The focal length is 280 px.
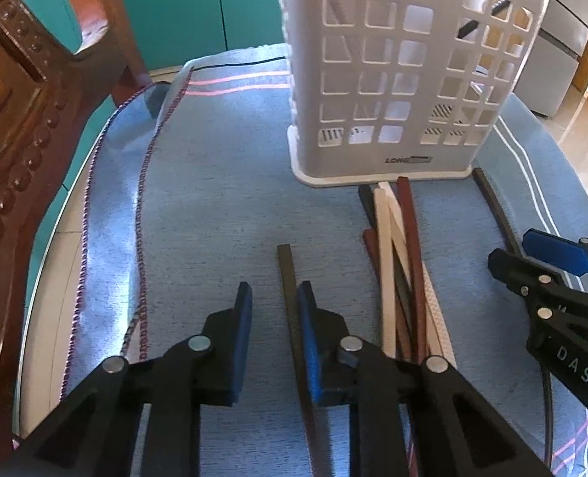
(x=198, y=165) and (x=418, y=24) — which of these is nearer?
(x=418, y=24)

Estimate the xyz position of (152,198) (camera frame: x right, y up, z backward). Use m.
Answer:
(-0.085, 0.023, -0.153)

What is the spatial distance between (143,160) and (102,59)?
3.27 inches

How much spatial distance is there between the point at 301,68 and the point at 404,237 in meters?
0.103

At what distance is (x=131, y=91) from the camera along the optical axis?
186mm

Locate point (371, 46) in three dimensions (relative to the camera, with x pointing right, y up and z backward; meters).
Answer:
(0.034, 0.079, -0.095)

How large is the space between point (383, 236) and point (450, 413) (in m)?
0.103

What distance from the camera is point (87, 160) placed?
748 mm

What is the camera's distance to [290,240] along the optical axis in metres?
0.149

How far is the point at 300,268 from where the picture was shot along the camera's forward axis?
0.465 feet

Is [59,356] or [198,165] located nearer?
[198,165]

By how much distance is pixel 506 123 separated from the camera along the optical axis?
19.9 cm

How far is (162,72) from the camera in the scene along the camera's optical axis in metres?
1.023

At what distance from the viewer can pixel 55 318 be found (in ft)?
1.674

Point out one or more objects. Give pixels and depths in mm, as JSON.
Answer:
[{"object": "blue cloth", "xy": [212, 210], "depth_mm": 154}]

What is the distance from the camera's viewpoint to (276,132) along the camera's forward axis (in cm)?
19.0

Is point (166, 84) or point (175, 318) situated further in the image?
point (166, 84)

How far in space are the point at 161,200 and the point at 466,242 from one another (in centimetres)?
18.7
